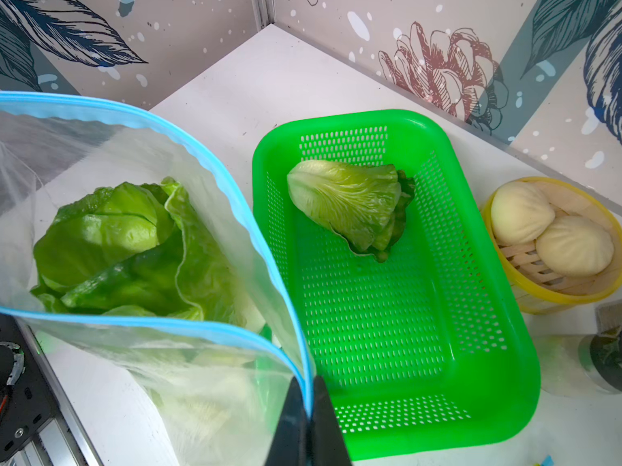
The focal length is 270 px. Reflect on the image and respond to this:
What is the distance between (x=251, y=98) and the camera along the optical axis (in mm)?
563

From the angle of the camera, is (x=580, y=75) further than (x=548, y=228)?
Yes

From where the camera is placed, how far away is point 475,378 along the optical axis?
0.304m

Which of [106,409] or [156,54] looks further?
[156,54]

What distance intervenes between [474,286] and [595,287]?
0.464ft

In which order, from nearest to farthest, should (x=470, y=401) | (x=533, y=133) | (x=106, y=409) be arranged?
(x=470, y=401) < (x=106, y=409) < (x=533, y=133)

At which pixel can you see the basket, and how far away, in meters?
(372, 322), 0.371 meters

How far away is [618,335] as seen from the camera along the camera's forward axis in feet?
0.795

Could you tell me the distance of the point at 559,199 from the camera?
37.6 centimetres

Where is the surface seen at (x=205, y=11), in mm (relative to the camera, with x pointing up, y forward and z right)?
(459, 601, -237)

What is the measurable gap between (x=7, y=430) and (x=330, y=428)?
1.612 feet

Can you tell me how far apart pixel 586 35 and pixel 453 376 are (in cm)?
45.7

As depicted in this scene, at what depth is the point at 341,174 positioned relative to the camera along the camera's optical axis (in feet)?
1.160

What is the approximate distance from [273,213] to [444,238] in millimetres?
230

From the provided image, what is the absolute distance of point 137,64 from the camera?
21.94 inches

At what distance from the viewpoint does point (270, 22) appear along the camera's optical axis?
2.308ft

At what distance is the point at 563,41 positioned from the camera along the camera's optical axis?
0.394 m

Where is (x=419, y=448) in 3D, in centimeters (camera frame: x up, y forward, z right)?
(-17.2, 23.5, 9.2)

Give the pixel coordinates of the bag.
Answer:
(40, 102)
